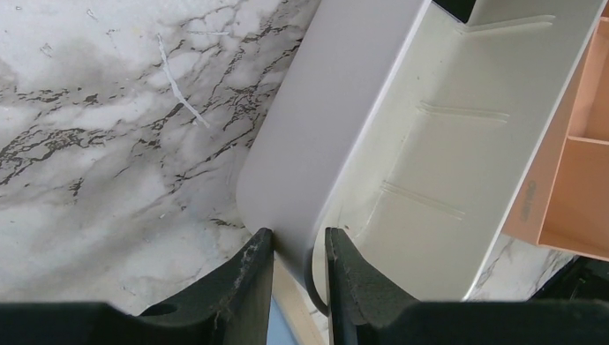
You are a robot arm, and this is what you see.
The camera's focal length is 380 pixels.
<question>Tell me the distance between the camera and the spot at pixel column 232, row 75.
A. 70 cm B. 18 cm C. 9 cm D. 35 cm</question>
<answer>B</answer>
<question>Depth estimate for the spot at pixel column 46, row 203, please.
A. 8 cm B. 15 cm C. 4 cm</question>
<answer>B</answer>
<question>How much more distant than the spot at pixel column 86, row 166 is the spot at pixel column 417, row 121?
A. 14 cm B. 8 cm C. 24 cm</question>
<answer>B</answer>
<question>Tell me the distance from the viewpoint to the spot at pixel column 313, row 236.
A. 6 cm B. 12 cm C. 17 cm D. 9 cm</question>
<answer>B</answer>
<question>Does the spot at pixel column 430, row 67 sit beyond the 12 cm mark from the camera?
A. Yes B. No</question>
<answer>A</answer>
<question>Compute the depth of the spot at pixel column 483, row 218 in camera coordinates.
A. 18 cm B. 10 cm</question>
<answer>A</answer>
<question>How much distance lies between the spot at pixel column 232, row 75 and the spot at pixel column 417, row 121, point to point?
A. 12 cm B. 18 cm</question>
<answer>A</answer>
